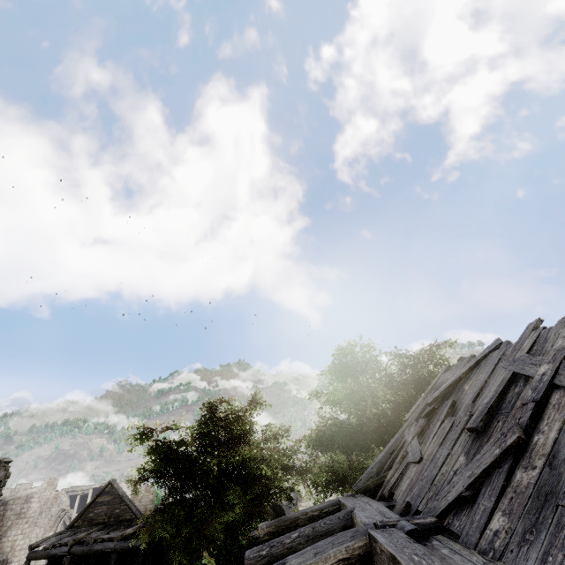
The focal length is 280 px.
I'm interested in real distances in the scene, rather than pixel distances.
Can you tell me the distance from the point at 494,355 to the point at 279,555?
637cm

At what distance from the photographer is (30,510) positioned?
34.0 metres

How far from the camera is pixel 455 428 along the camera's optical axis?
5.66 meters

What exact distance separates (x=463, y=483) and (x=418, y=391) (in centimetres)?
1139

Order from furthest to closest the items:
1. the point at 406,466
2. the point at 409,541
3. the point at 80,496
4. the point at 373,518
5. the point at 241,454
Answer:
1. the point at 80,496
2. the point at 241,454
3. the point at 406,466
4. the point at 373,518
5. the point at 409,541

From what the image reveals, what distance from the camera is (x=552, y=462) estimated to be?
3119 mm

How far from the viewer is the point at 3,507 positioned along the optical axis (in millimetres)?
31938

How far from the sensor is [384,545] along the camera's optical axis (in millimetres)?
3350

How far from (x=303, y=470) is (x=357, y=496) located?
5224 millimetres

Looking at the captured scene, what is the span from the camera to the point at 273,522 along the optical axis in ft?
25.1

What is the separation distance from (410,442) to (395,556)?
487 centimetres

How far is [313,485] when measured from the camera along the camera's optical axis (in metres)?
12.1

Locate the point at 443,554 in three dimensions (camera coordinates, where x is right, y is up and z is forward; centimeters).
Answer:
(181, -307, 318)

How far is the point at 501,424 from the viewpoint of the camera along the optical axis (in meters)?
4.46

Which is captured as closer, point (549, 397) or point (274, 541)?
point (549, 397)

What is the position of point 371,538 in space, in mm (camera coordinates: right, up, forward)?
(1198, -3463, 3814)

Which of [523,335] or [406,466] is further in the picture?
[406,466]

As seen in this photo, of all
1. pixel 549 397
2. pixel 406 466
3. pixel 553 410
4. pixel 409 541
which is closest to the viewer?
pixel 409 541

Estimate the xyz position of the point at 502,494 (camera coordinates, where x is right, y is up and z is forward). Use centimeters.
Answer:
(265, -256, 340)

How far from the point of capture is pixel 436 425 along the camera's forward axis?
21.3 ft

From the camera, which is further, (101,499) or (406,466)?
(101,499)

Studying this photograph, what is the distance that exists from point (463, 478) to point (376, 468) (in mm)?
4754

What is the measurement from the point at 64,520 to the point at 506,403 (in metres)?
64.1
